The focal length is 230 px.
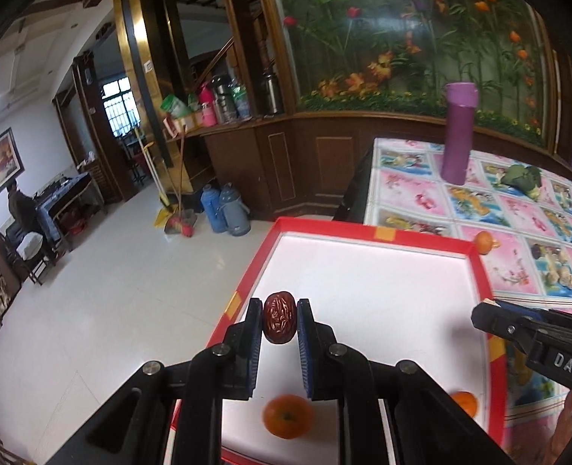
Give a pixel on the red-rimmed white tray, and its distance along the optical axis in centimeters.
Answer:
(372, 237), 26.5 centimeters

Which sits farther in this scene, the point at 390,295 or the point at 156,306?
the point at 156,306

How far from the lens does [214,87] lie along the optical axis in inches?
56.00

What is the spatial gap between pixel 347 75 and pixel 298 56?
322mm

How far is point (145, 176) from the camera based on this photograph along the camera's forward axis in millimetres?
3243

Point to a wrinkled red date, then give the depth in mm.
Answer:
[280,317], 107 mm

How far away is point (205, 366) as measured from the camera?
65mm

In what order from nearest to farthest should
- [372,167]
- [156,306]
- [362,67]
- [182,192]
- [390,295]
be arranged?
[390,295], [372,167], [362,67], [156,306], [182,192]

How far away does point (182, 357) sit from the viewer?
95.5cm

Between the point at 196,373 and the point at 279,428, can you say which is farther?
the point at 279,428

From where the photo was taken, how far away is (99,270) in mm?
1636

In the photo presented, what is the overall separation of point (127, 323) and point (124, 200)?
2.464 m

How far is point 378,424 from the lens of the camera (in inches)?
1.62

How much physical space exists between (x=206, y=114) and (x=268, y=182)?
68.9 centimetres

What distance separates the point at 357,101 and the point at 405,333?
1.319 meters

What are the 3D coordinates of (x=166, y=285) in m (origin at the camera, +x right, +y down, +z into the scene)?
(-0.794, 0.348, 1.368)

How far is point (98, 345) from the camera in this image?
100.5cm

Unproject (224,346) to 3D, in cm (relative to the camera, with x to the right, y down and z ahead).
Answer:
(-2.3, 4.2, 7.6)

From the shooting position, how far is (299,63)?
45.06 inches
